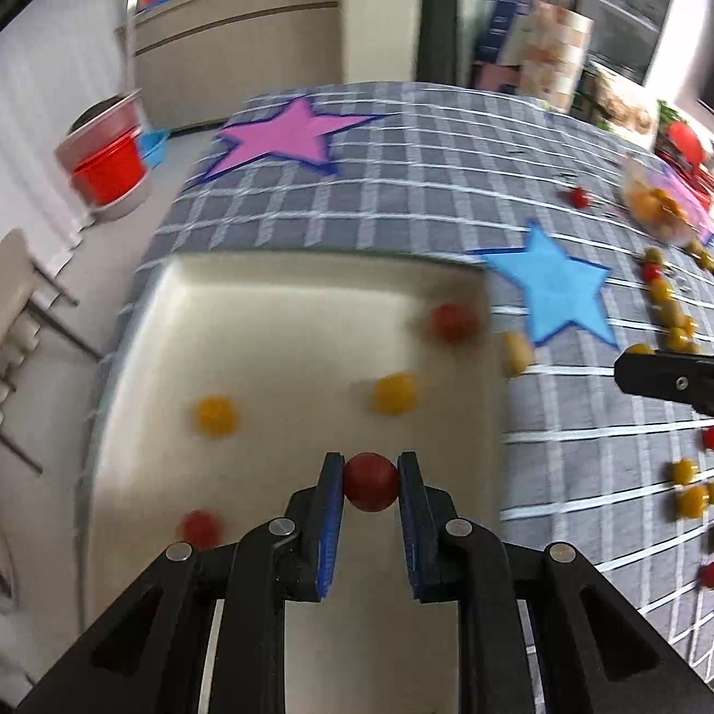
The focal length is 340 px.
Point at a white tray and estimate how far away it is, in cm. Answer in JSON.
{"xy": [284, 308], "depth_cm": 20.7}
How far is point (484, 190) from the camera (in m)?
0.262
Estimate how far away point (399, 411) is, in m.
0.171
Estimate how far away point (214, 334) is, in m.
0.200
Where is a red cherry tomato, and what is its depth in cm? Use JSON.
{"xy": [372, 484], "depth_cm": 10.8}
